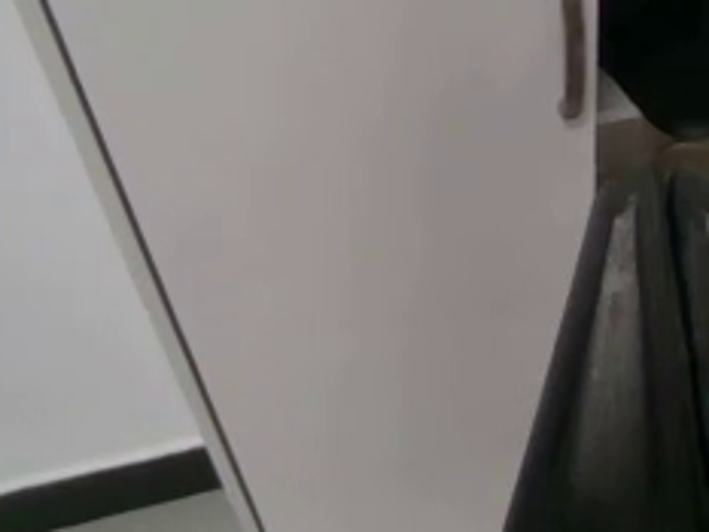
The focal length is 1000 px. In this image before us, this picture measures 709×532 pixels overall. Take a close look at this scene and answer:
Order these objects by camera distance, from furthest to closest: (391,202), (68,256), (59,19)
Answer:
(68,256) > (391,202) > (59,19)

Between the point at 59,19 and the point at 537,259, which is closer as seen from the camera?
the point at 59,19

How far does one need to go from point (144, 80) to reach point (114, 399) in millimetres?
671

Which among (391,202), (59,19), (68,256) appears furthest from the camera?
(68,256)

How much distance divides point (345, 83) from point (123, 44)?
0.341 feet

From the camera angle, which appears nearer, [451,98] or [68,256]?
[451,98]

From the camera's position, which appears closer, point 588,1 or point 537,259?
point 588,1

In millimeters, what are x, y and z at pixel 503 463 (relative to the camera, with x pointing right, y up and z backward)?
(118, -156, -790)

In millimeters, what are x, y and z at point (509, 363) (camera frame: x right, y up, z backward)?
(109, -69, -704)

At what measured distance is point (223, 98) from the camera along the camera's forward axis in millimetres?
513

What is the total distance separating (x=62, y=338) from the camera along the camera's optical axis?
1045mm

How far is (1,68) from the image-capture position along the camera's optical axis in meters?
0.836

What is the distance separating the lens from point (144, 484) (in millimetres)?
1199

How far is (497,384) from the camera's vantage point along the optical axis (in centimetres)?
71.7

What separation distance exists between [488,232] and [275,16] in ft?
0.642

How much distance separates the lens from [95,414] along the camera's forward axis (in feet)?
3.703

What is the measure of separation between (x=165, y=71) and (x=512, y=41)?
0.170 metres

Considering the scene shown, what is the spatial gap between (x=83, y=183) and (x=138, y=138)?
0.412 metres

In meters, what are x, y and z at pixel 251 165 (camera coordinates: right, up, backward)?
(-0.051, 0.052, -0.543)

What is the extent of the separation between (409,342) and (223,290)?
0.428ft

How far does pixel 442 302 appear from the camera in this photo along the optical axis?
646mm

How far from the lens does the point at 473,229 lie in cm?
60.5

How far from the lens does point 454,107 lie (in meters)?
0.541
